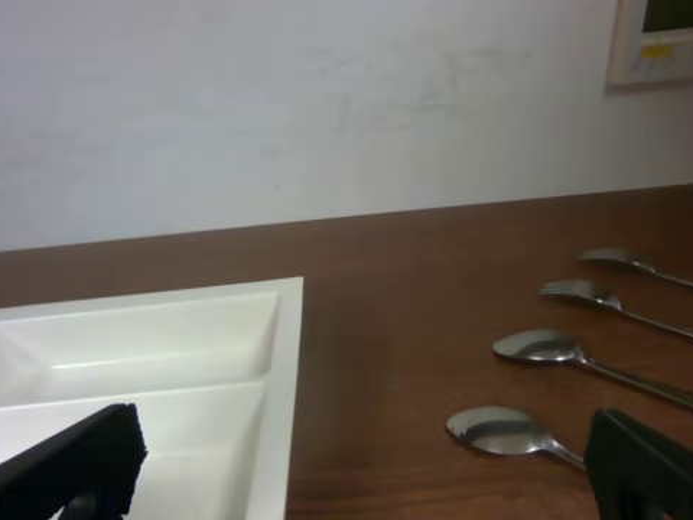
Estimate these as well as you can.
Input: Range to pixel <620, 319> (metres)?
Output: 0.391 m
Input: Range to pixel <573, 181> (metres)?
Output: 0.620 m
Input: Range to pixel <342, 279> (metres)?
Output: 0.494 m
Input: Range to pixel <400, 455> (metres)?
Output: 0.299 m
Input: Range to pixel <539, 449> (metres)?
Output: 0.291 m
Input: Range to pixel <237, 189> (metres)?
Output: 0.613 m
